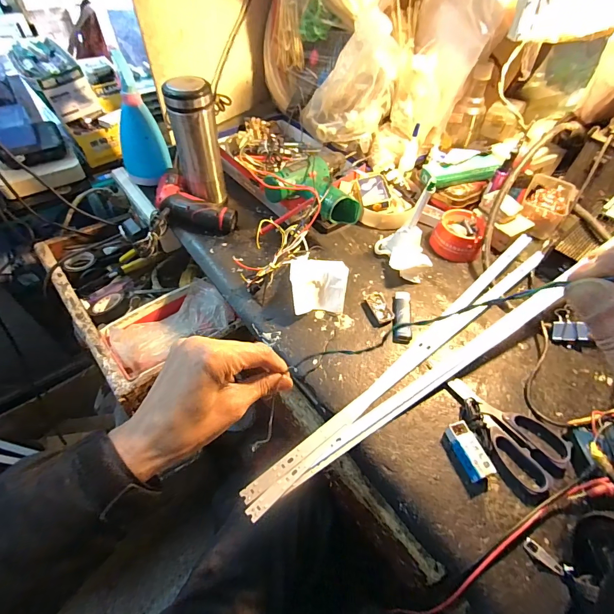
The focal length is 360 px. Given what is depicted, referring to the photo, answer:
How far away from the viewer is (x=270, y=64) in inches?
30.78

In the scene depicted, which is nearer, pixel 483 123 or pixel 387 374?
pixel 387 374

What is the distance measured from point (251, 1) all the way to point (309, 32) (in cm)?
14.0

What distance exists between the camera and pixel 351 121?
67.0cm

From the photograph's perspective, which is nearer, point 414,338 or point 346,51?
point 414,338

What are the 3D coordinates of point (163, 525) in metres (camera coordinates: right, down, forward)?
(-0.399, 0.609, 1.009)

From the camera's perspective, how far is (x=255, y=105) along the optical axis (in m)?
0.87

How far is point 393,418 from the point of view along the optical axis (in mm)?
438

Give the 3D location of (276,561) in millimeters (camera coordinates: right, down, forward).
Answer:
(-41, 342, 486)

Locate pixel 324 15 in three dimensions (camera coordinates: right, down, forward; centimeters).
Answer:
(3.1, -53.2, 65.9)

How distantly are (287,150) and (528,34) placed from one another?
0.42 m

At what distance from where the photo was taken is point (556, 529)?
0.38 meters

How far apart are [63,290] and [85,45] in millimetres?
850

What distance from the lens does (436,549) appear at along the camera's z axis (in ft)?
1.22

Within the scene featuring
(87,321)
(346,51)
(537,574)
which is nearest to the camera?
(537,574)

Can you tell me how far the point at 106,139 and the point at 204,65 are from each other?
24.4 cm

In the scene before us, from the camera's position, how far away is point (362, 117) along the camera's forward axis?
2.225 ft

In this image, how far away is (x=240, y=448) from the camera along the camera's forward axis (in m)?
1.10

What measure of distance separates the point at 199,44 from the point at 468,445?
0.80 meters

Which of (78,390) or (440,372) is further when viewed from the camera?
(78,390)

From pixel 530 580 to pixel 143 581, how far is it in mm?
1036

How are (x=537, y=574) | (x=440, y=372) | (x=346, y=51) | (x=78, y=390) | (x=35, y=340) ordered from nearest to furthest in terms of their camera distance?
(x=537, y=574) < (x=440, y=372) < (x=346, y=51) < (x=35, y=340) < (x=78, y=390)

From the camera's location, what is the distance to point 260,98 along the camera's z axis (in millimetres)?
868
